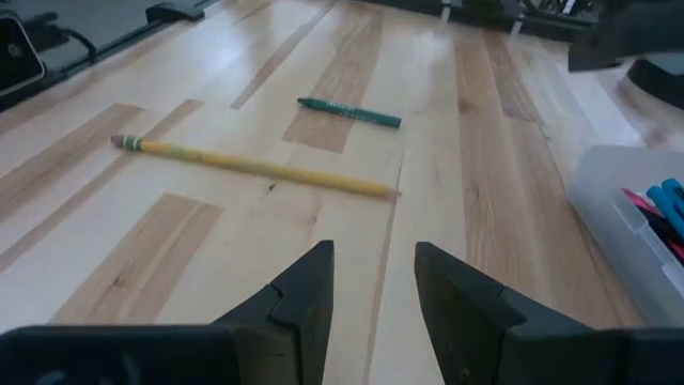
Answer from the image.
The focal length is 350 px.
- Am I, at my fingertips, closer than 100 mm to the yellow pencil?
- No.
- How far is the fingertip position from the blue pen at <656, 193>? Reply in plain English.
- I'd put it at 199 mm.
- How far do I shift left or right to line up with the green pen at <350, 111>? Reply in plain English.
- It's 5 mm left.
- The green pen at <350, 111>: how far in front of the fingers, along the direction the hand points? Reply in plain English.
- Close to 198 mm.
